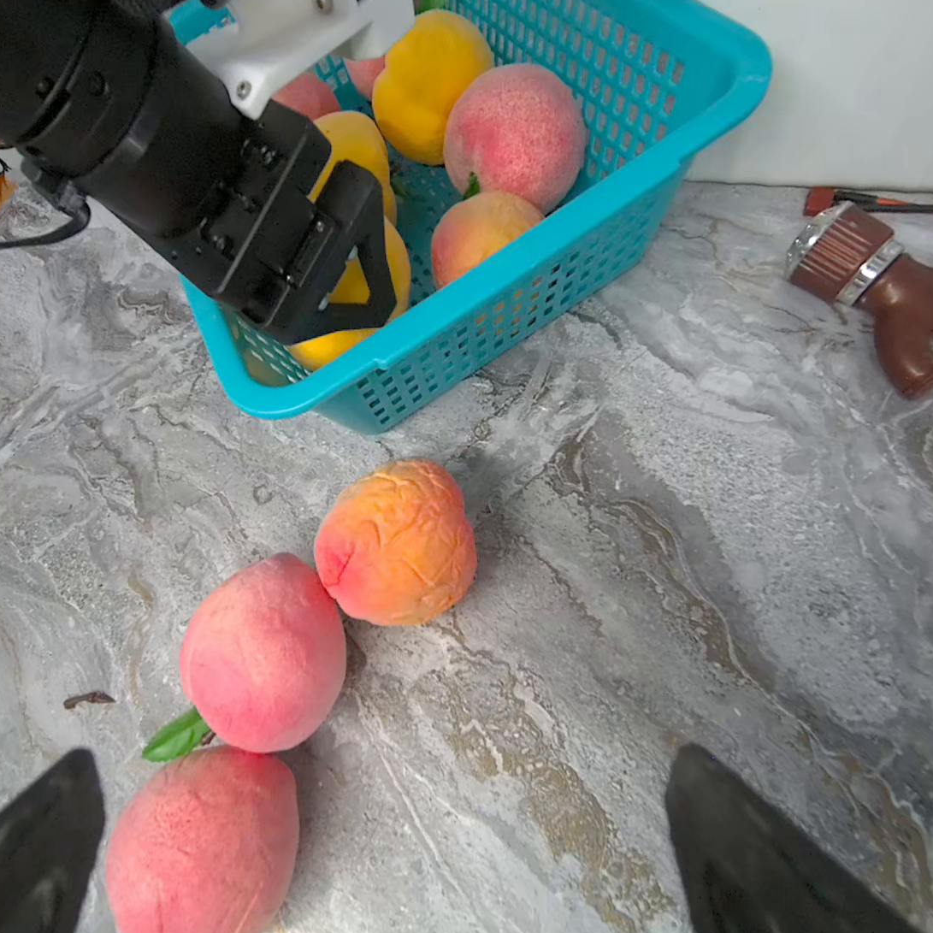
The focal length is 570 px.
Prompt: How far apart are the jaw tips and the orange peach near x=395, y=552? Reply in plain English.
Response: The orange peach near x=395, y=552 sits 14.5 centimeters from the gripper's fingertips.

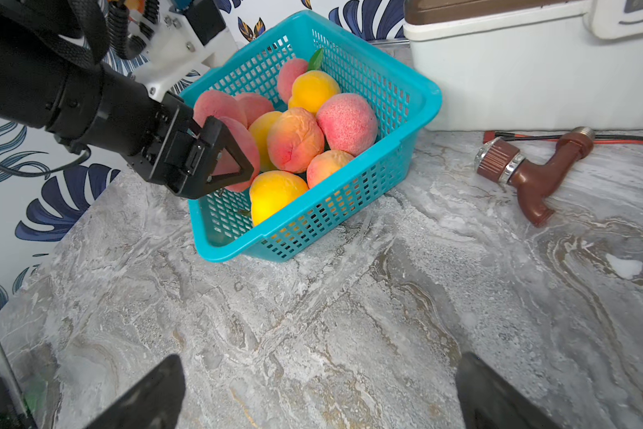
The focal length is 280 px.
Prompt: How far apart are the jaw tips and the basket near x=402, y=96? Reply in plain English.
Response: The basket near x=402, y=96 sits 26.6 centimeters from the gripper's fingertips.

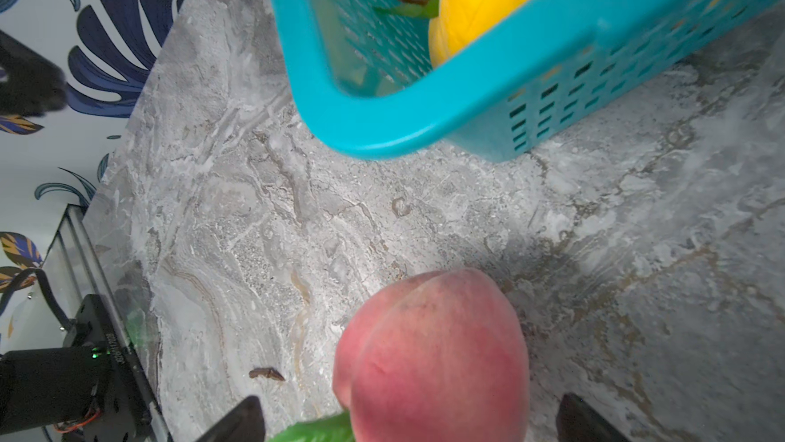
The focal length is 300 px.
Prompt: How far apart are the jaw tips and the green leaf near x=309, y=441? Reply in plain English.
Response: The green leaf near x=309, y=441 sits 3.8 centimeters from the gripper's fingertips.

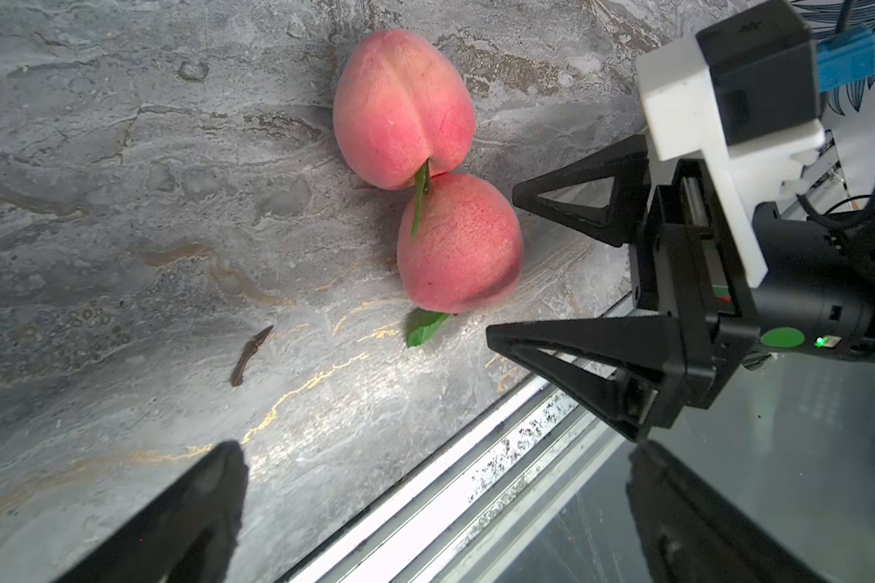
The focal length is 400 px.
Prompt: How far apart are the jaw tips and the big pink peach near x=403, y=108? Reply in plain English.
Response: The big pink peach near x=403, y=108 sits 14.4 centimeters from the gripper's fingertips.

